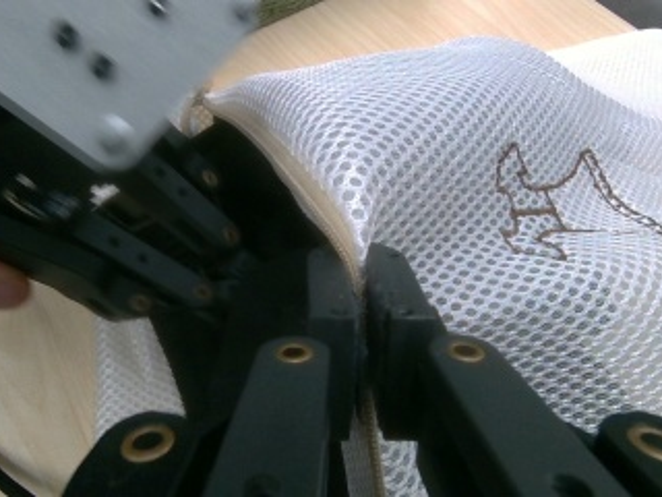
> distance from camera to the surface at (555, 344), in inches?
~5.7 in
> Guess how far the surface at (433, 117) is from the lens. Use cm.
~16.0 cm
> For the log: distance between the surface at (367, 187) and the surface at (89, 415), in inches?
~6.9 in
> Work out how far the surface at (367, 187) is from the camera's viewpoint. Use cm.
~11.7 cm
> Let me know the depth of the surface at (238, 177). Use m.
~0.171 m
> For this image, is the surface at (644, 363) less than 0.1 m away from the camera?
no
